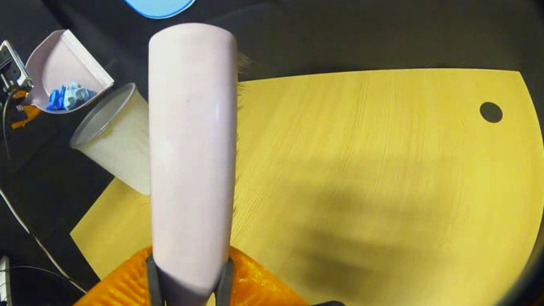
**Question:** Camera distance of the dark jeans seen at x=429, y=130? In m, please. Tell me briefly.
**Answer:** No dark jeans in view, so I can't say.

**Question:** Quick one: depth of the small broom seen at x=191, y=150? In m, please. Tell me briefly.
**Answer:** The camera is 0.090m from the small broom seen at x=191, y=150.

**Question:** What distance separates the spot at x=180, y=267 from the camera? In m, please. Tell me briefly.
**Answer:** Its depth is about 0.097m.

